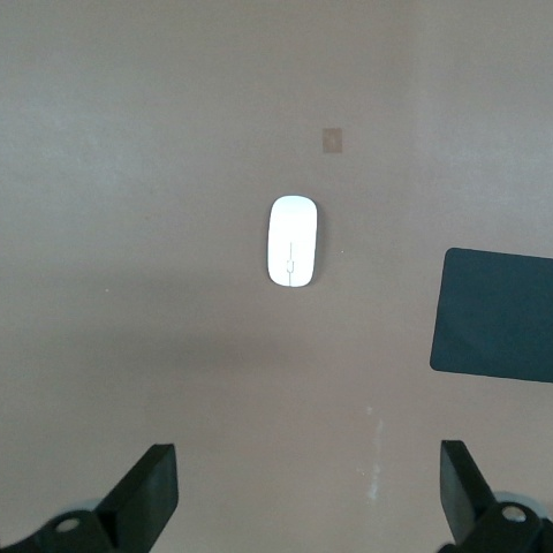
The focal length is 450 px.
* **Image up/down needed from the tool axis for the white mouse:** Up
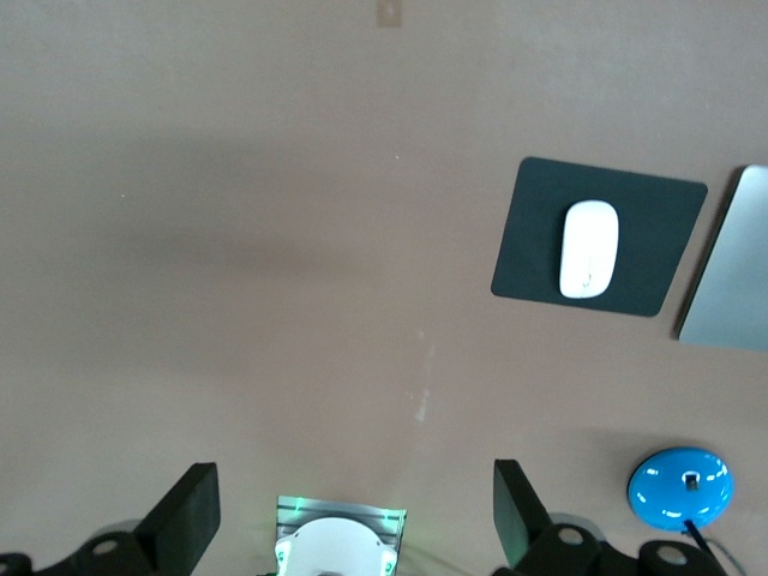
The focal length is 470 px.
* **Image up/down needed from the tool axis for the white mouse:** Up
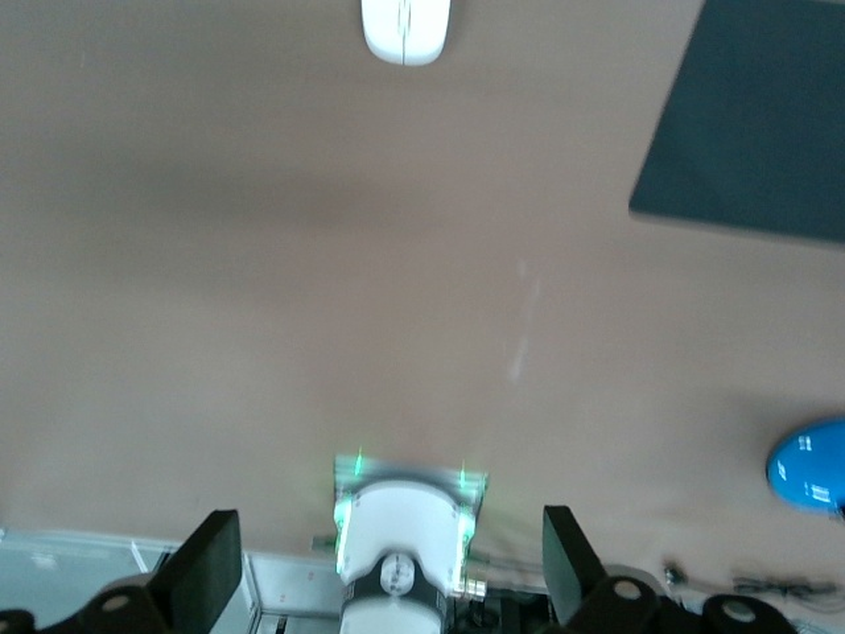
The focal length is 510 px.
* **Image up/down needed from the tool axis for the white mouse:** Up
